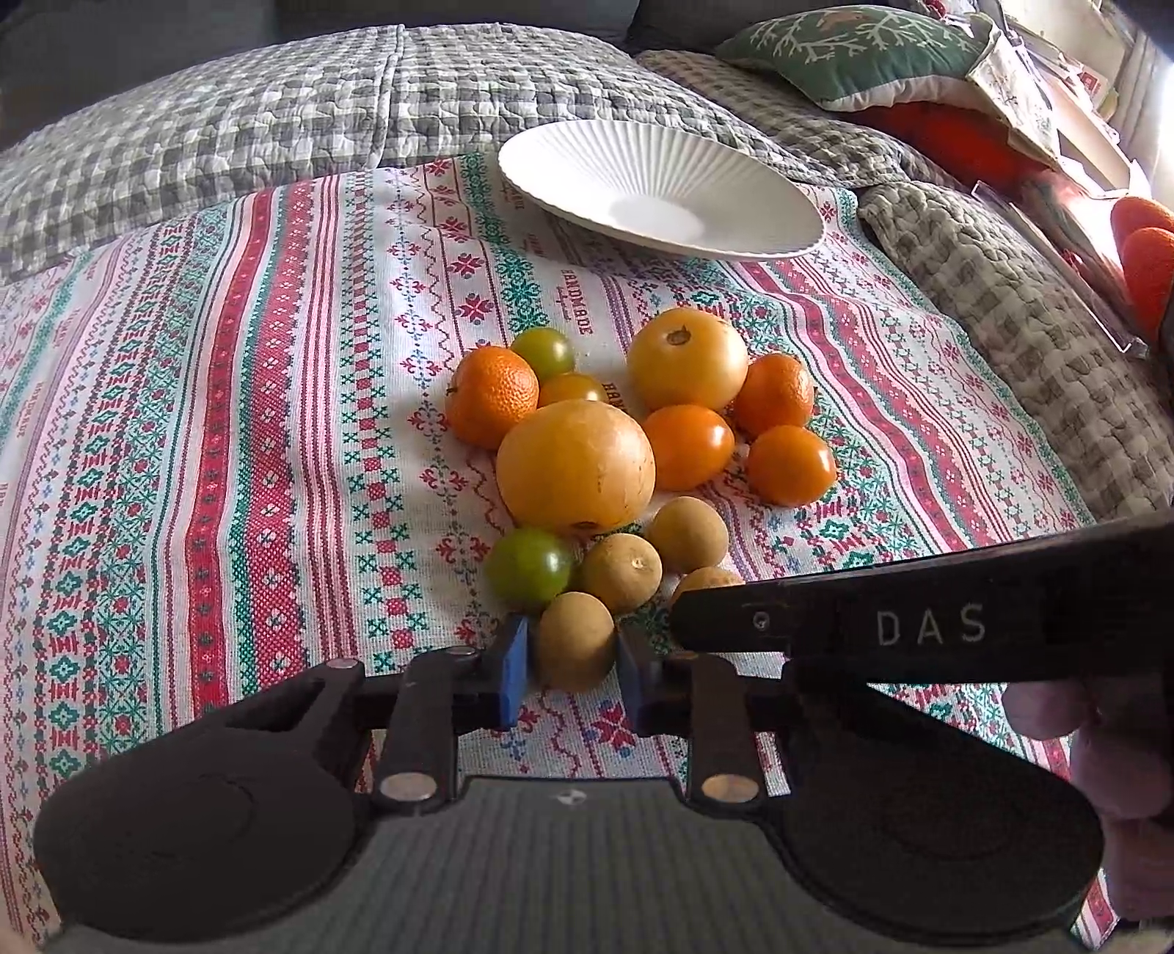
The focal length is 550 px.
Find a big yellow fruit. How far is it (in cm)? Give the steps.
Location: (577, 468)
Edge pixels: (496, 468), (653, 464)
Size in the image = √((653 - 496)² + (468 - 464)²) = 157 px
True size ≈ 5.0 cm
Depth = focal length · true size / size in the image = 550 · 5.0 / 157 = 17.5 cm
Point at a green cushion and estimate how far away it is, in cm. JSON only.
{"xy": [813, 61], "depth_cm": 41.9}
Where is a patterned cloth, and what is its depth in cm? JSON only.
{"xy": [238, 494], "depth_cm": 17.8}
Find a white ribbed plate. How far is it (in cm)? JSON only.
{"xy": [658, 187], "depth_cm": 34.6}
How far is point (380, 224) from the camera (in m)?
0.270
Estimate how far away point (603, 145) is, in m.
0.343
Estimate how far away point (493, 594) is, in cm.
17.2
